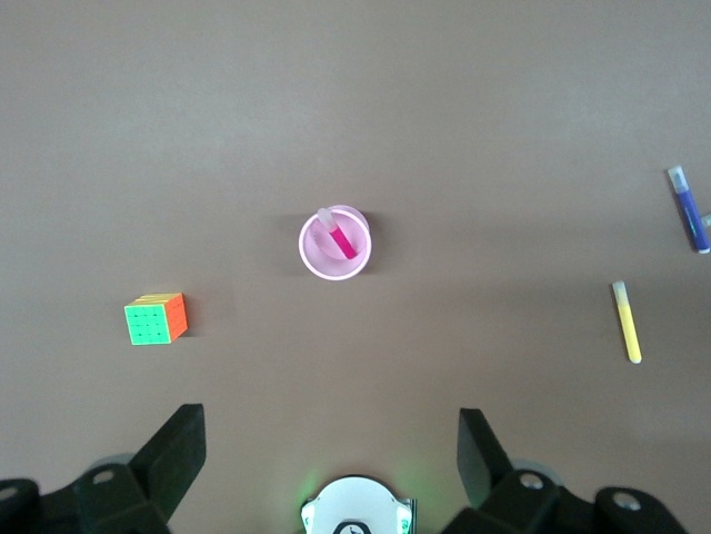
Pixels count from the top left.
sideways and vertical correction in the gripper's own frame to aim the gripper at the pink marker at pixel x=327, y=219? left 3.0 centimetres; up 9.4 centimetres
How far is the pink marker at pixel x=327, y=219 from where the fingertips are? around 40.4 centimetres
